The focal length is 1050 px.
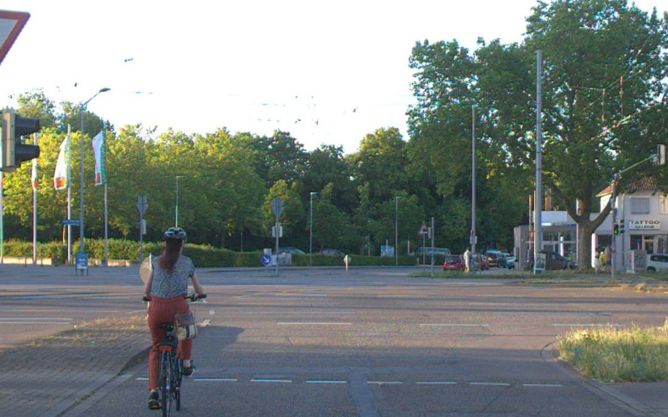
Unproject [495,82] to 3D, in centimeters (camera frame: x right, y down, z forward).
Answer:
(948, -701, 6156)

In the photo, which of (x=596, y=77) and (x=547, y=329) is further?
(x=596, y=77)

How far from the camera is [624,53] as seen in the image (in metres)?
65.9

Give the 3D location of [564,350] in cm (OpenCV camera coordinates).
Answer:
(364, 214, 1641)

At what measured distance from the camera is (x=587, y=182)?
6906cm

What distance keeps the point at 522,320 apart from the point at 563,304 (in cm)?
486

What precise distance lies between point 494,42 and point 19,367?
54.9 metres

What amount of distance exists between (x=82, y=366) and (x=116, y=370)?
1.88 feet

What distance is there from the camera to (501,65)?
208ft

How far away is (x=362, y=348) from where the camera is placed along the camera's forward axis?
1691 cm

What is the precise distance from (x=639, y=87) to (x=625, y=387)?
166ft

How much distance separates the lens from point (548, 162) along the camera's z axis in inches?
2665

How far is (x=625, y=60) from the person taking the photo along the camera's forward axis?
69418 mm

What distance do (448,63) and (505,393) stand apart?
2091 inches

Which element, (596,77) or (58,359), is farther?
(596,77)

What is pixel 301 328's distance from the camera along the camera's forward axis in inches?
811

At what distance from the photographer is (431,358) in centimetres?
1562

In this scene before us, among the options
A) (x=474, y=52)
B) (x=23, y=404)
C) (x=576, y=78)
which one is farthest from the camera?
(x=474, y=52)

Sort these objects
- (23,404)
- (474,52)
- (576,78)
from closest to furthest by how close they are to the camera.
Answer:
(23,404) → (576,78) → (474,52)

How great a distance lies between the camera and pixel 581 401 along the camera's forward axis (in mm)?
11496

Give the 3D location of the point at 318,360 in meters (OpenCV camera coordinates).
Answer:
(-0.23, 2.08, 15.02)

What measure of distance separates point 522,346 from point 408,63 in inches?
2010

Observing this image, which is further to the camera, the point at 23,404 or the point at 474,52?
the point at 474,52
